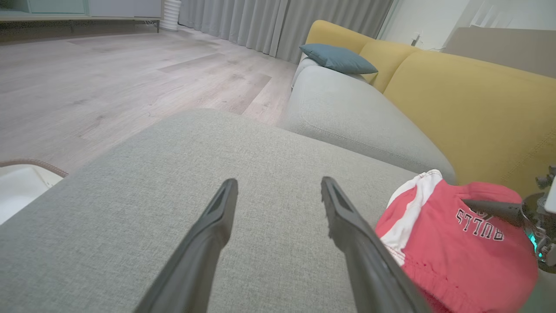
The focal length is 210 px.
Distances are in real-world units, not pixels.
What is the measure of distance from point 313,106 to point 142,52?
1.798 metres

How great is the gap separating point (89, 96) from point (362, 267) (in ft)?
4.503

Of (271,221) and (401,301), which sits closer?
(401,301)

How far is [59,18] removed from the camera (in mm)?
1388

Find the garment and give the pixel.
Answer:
[456,256]

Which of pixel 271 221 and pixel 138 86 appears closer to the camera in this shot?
pixel 271 221

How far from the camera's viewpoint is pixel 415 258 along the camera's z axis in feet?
0.578

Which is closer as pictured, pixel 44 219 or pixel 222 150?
pixel 44 219

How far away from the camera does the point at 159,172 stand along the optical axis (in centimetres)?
25.1

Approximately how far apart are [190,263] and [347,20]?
3898 mm

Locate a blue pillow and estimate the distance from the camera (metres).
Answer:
(336, 58), 1.519 metres

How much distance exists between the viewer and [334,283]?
7.58 inches

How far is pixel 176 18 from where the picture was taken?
9.002ft

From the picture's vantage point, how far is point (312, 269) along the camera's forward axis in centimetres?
19.8

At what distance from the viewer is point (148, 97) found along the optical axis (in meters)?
1.147

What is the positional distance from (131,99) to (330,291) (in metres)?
1.278

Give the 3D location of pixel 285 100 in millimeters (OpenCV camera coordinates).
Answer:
(62, -558, 1798)

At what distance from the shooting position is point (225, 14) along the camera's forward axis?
3256 mm

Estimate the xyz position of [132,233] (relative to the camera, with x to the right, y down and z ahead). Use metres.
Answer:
(-0.128, 0.059, 0.183)
